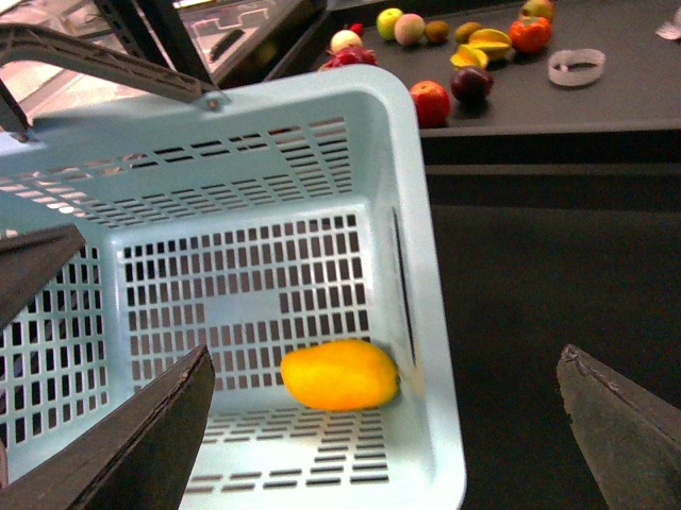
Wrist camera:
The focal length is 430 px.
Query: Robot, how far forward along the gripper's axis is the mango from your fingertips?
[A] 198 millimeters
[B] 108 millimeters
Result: [A] 198 millimeters
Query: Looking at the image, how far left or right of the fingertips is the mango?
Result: Left 11 millimeters.
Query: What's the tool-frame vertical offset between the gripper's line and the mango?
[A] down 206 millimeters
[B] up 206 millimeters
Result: [A] down 206 millimeters
